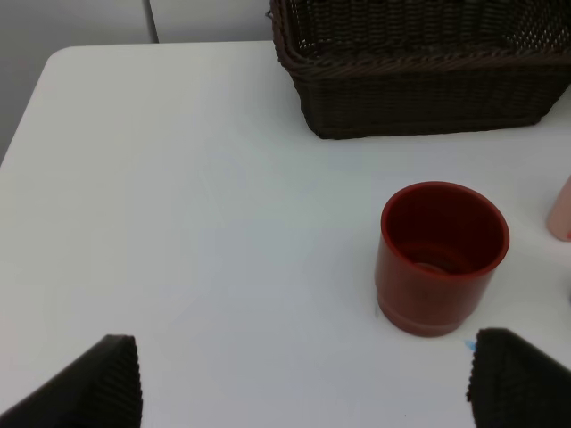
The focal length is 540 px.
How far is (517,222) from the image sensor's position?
0.497 metres

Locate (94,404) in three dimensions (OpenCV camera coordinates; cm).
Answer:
(-3.5, 3.3, 9.8)

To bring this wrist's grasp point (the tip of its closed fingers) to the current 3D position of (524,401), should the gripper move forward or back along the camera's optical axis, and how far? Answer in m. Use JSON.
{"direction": "back", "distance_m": 0.025}

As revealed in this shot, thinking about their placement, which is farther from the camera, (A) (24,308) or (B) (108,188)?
(B) (108,188)

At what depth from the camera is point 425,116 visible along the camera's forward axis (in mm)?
542

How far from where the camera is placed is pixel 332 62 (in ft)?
1.535

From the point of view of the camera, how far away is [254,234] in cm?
47.8

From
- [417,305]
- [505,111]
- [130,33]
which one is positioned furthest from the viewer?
[130,33]

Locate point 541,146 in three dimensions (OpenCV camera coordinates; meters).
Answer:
(0.257, -0.073, 0.561)

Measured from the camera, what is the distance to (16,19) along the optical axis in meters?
0.686

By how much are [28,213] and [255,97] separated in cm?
26.1

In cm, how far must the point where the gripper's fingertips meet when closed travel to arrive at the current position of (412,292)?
26.1

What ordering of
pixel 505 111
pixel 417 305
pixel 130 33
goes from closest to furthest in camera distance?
pixel 417 305 → pixel 505 111 → pixel 130 33

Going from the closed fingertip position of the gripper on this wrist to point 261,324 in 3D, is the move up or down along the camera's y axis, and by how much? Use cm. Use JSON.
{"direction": "down", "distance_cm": 5.3}

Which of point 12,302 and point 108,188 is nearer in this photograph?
point 12,302

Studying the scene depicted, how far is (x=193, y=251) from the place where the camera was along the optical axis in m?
0.465

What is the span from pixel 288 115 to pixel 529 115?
0.813 ft

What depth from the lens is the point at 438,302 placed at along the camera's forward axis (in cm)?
36.9

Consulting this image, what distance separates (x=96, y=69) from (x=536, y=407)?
627mm

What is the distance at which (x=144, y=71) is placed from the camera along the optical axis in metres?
0.627

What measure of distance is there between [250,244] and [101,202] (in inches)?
5.73

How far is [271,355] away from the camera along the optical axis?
0.406 meters

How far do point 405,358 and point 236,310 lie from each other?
134 millimetres

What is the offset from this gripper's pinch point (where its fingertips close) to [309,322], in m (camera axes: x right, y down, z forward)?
(0.011, 0.052, 0.301)

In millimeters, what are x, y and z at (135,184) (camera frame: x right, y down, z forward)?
(-147, -32, 513)

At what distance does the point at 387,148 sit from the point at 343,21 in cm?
18.5

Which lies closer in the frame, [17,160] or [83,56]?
[17,160]
